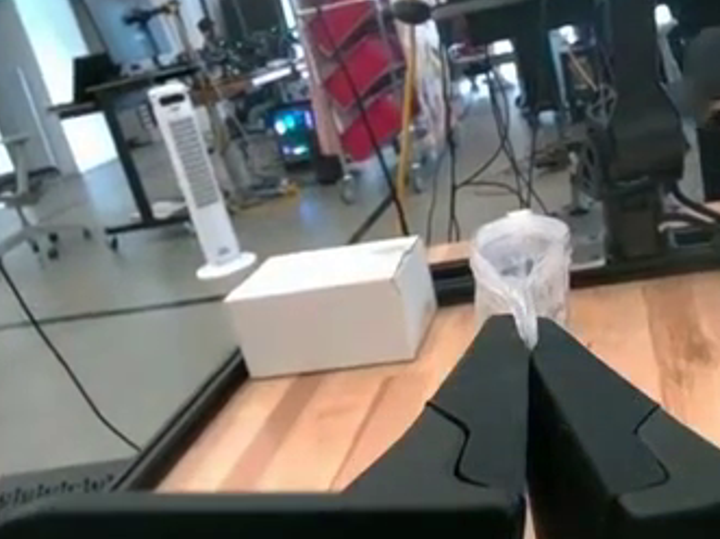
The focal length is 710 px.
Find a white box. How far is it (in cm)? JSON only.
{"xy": [333, 307], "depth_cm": 59.4}
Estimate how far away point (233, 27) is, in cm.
441.0
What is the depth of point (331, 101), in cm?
360.6
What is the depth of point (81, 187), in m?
4.713
